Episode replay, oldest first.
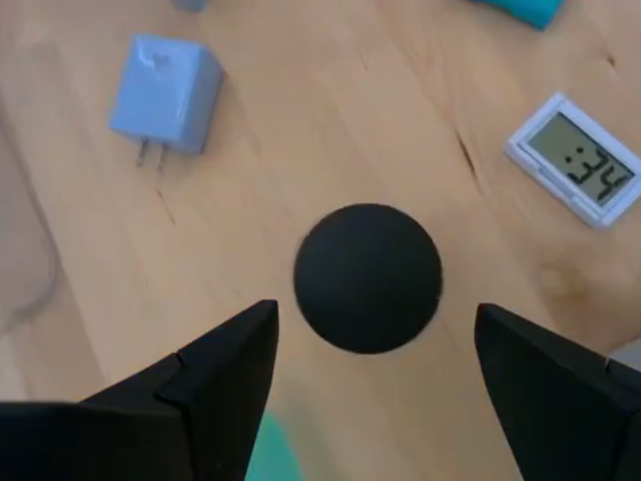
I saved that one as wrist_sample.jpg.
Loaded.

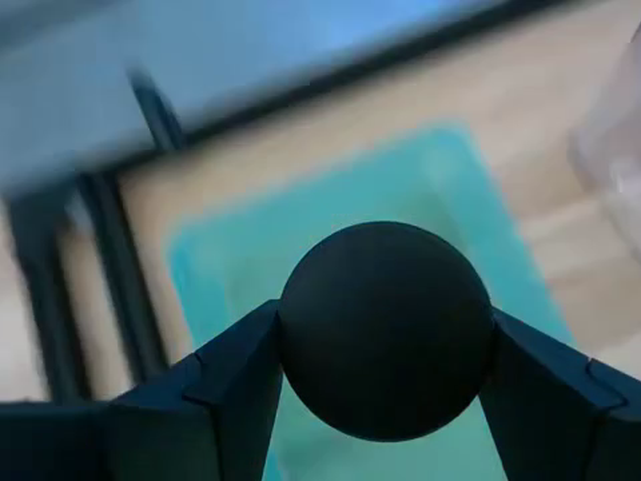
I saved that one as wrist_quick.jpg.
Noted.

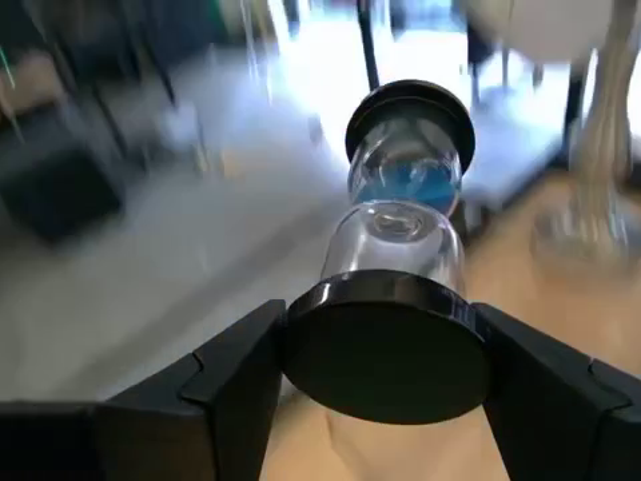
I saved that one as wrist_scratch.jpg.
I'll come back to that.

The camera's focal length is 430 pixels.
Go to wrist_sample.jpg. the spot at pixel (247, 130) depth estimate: 25.3cm
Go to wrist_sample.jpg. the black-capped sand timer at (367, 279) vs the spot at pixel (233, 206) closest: The black-capped sand timer at (367, 279)
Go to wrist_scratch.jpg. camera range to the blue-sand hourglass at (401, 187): 12.7cm
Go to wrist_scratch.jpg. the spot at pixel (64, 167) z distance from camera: 237.9cm
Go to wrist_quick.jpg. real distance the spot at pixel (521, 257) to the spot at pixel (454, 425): 11.8cm
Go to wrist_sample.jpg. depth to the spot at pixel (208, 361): 7.2cm
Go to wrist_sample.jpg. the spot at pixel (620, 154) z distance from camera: 20.1cm
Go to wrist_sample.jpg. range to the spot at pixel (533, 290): 21.3cm
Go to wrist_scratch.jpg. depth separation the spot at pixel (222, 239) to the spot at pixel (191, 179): 60.0cm
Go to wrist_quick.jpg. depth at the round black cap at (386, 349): 8.5cm
